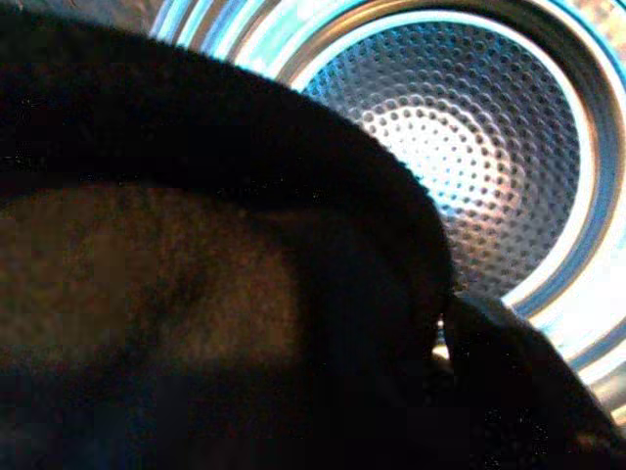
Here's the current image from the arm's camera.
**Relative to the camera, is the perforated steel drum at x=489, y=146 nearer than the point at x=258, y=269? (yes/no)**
no

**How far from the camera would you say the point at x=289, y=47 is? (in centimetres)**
41.4 cm

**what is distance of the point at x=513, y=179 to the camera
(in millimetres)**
391 mm

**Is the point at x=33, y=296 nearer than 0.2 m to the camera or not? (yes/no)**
yes

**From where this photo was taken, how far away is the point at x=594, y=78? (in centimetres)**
34.3 cm

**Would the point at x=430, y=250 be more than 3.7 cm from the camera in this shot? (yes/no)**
yes

